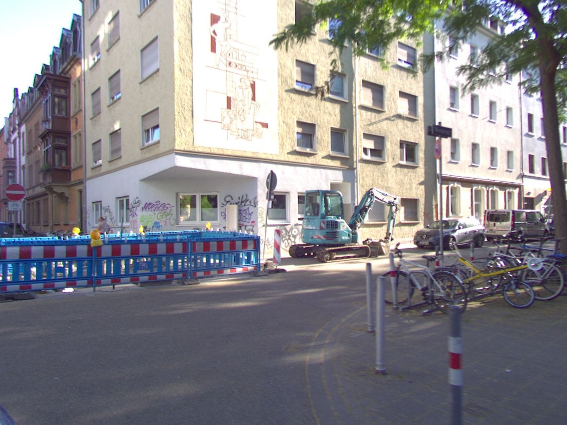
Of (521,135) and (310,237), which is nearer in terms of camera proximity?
(310,237)

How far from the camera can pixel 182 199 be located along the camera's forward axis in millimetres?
16053

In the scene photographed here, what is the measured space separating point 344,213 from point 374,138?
22.7ft

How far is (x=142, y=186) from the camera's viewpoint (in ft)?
52.6

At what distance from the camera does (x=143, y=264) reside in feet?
29.0

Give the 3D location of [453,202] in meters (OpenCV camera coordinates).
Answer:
(11.16, -0.62, 24.87)

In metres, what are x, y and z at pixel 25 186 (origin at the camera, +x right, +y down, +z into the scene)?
(-26.24, -2.58, 39.45)

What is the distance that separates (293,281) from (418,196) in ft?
44.9

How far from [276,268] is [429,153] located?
46.0 ft

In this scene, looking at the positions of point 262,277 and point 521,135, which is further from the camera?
point 521,135

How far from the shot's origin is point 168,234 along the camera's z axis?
633 inches

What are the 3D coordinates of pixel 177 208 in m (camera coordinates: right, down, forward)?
(-4.43, -0.15, 16.13)

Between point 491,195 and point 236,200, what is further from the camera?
point 491,195

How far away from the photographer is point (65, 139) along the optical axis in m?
24.6

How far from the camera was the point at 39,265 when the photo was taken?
25.3 ft

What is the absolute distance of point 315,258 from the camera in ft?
49.8

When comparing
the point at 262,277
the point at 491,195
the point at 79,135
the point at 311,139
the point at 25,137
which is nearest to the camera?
the point at 262,277

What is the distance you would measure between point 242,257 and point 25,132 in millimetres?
39030

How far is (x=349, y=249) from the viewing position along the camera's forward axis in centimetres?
1374

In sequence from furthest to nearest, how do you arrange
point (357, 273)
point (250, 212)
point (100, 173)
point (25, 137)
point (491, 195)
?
point (25, 137)
point (491, 195)
point (100, 173)
point (250, 212)
point (357, 273)

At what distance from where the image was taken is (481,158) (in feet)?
86.6

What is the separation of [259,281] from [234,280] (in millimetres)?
902

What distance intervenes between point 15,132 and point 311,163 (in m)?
40.9
